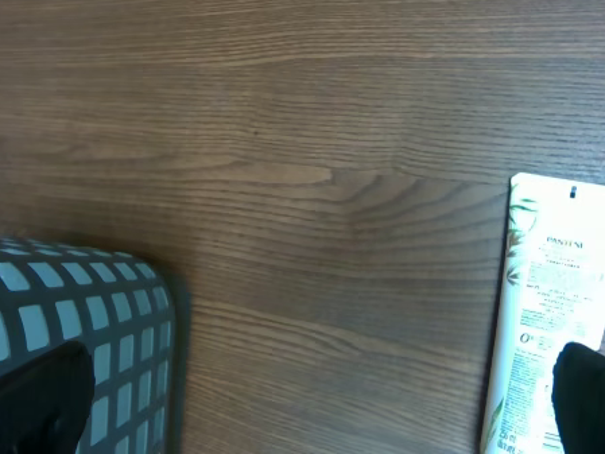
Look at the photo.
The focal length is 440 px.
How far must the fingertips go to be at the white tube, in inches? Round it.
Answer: Something like 10 inches.
